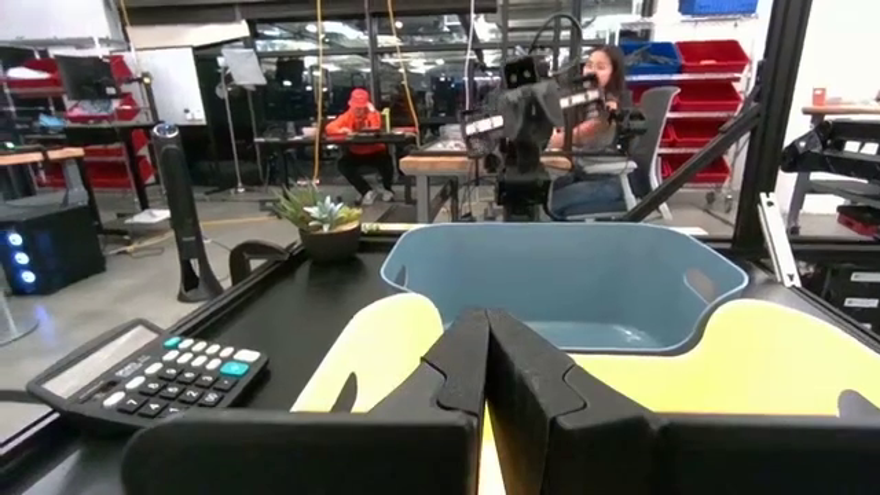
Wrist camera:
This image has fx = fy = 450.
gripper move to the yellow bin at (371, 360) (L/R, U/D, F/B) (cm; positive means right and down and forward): (-6, 11, 15)
